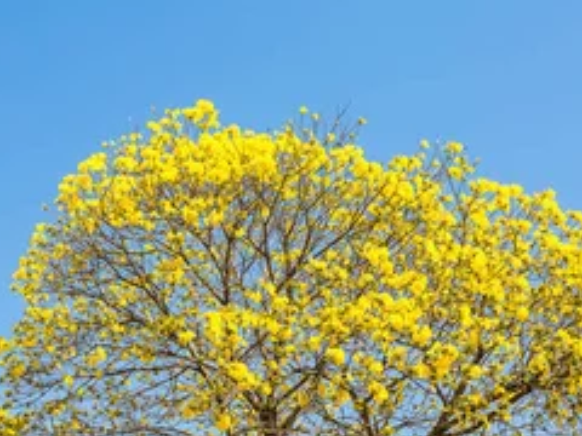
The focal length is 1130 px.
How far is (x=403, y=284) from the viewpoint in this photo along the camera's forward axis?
32.2 ft

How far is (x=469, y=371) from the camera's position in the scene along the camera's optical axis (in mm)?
9714

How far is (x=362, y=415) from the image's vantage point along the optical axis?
9.65 meters

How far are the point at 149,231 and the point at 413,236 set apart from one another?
2.52 m

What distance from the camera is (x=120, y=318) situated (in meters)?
10.8

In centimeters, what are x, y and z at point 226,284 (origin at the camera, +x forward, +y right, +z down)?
(1120, -63, 66)

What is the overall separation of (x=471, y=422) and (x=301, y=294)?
1.86 m

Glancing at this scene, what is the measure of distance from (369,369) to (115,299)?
9.45 feet

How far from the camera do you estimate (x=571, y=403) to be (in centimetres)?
1023

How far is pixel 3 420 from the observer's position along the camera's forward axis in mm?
10141

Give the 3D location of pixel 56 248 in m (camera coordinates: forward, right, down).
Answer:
(11.07, -2.32, 0.30)

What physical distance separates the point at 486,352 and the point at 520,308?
49 cm

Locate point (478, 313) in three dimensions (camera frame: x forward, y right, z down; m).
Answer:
(10.32, 1.64, 0.85)

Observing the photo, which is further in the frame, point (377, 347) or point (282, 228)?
point (282, 228)

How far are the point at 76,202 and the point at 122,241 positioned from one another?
60cm

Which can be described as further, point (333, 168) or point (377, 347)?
point (333, 168)

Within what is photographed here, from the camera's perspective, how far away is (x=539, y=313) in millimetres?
10404

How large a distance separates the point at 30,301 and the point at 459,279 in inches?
162

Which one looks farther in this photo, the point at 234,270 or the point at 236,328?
the point at 234,270

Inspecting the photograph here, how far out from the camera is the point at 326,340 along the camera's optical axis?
9345 millimetres

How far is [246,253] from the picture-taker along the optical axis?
37.2 feet
